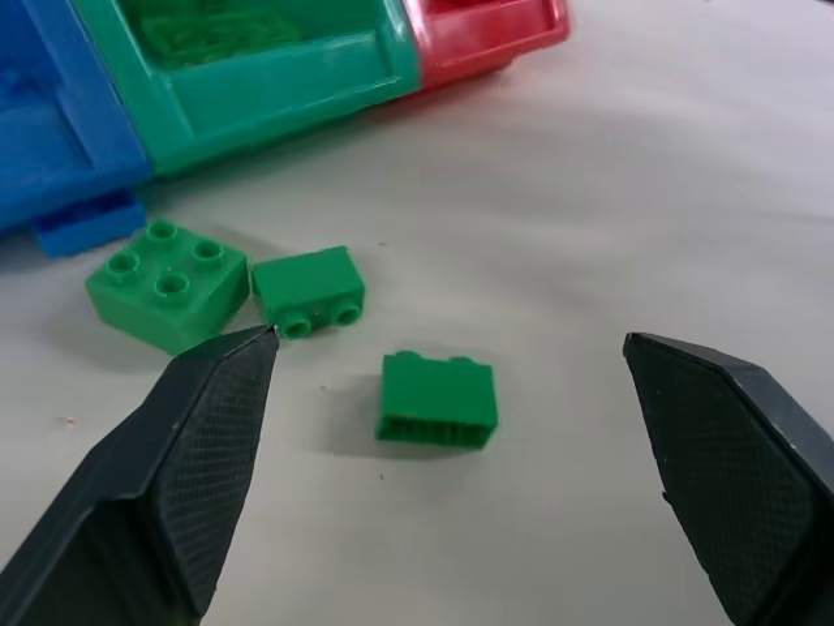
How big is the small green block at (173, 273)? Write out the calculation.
True span ≈ 3.4 cm
Edge pixels: (143, 339), (193, 232)
Span in the image = √((193 - 143)² + (339 - 232)²) = 118 px
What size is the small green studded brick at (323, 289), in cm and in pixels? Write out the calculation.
True span ≈ 3.0 cm
Edge pixels: (260, 305), (361, 280)
Span in the image = √((361 - 260)² + (305 - 280)²) = 104 px
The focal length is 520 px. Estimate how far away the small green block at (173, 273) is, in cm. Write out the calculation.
Depth = focal length · true span / span in the image = 520 · 3.4 / 118 = 15.0 cm
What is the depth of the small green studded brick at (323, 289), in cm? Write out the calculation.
Depth = focal length · true span / span in the image = 520 · 3.0 / 104 = 15.0 cm
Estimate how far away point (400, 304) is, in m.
0.169
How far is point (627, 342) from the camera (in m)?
0.102
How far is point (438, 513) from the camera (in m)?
0.127
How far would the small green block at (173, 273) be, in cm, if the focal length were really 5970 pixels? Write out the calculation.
Depth = focal length · true span / span in the image = 5970 · 3.4 / 118 = 172.0 cm
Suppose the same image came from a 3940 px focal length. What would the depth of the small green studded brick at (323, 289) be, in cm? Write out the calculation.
Depth = focal length · true span / span in the image = 3940 · 3.0 / 104 = 113.7 cm
